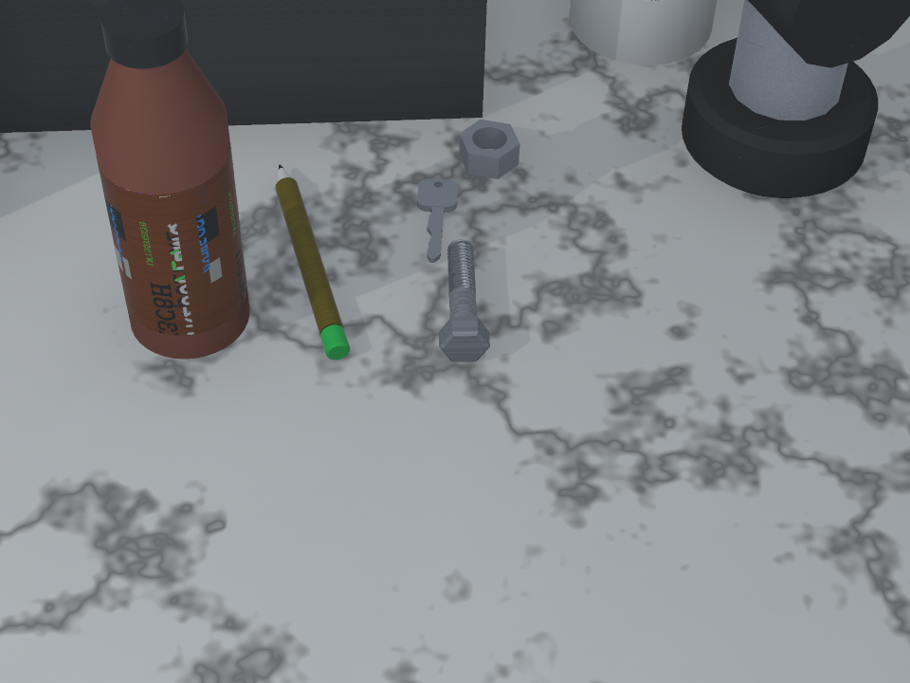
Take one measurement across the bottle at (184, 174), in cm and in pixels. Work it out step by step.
Physical span ≈ 5.0 cm
Edges: (102, 185), (232, 169)
Span in the image = √((232 - 102)² + (185 - 169)²) = 131 px
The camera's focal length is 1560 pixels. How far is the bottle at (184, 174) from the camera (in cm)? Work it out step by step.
Depth = focal length · physical span / span in the image = 1560 · 5.0 / 131 = 59.5 cm
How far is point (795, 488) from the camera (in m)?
0.624
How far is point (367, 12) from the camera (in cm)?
72.4
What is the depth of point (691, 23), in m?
0.794
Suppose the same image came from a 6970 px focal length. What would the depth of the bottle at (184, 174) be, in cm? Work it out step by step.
Depth = focal length · physical span / span in the image = 6970 · 5.0 / 131 = 266.0 cm
